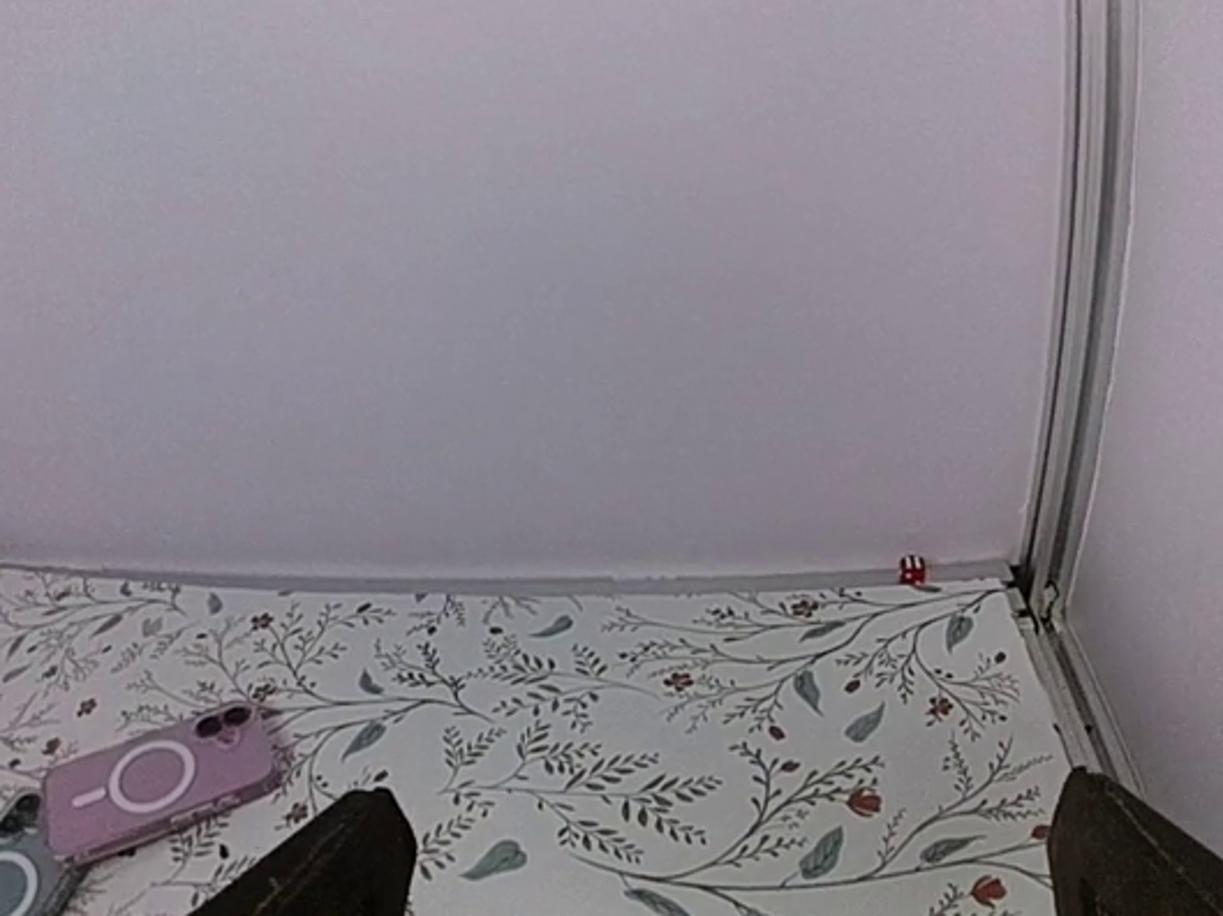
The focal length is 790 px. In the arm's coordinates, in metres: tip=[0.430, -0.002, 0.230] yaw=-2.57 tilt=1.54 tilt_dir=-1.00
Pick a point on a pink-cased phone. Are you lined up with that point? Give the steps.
Pink-cased phone: at (135, 792)
Going straight down, the gripper lands: below the picture
Error right in the picture: about -0.332 m
Error up in the picture: about 0.136 m
Picture right, in the arm's axes = (cos(yaw), sin(yaw)) = (cos(-2.57), sin(-2.57)) = (-0.841, -0.541)
Picture up, in the arm's axes = (-sin(yaw), cos(yaw)) = (0.541, -0.841)
Move = error right * picture right + error up * picture up = -0.332 * (-0.841, -0.541) + 0.136 * (0.541, -0.841) = (0.353, 0.065) m
New position = tip + move = (0.430, -0.002) + (0.353, 0.065) = (0.783, 0.063) m
Length of the move = sqrt(0.353^2 + 0.065^2) = 0.359 m
Lined up (within 0.02 m)? 0.359 >= 0.02, so no
